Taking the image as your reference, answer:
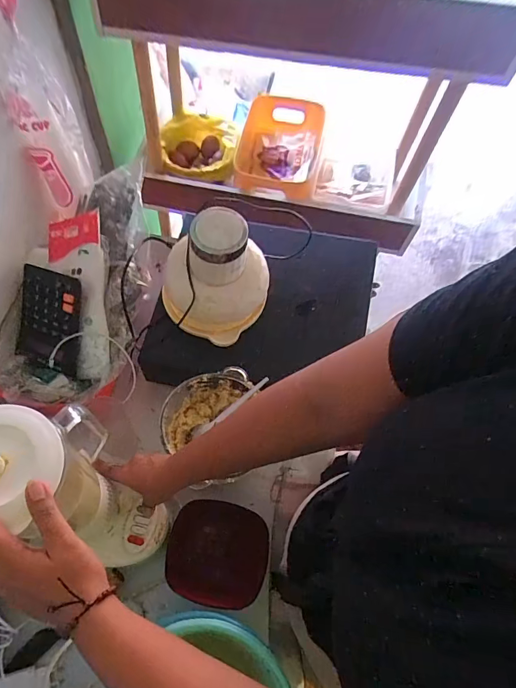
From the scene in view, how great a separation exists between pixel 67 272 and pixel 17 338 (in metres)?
0.15

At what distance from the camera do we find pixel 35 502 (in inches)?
11.11

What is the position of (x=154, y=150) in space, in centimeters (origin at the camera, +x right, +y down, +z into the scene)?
(-21.9, -37.2, 86.0)

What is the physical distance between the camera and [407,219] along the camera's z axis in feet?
2.95

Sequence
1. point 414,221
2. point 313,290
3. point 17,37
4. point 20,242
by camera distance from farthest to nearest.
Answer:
point 414,221
point 313,290
point 20,242
point 17,37

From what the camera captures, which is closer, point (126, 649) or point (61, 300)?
point (126, 649)

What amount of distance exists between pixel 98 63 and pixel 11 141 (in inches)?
8.73

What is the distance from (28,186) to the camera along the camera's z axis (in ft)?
2.24

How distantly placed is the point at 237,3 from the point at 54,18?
283mm

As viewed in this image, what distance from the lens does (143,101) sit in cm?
77.7

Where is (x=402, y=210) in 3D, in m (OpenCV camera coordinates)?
(0.270, -0.241, 0.886)

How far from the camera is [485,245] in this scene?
220.1 centimetres

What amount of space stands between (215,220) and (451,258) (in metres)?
1.83

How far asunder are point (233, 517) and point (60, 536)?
0.33 meters

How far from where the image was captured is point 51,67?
29.15 inches

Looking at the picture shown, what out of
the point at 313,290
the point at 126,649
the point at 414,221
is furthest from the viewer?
the point at 414,221

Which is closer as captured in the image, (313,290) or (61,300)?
(61,300)

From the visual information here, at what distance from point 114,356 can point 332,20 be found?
56.3 cm

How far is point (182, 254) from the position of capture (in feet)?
2.20

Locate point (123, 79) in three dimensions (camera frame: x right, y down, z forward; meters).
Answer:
(-0.244, -0.446, 0.766)

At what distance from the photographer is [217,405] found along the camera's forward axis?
657mm

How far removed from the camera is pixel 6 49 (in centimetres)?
58.2

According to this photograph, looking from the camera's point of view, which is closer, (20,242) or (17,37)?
(17,37)
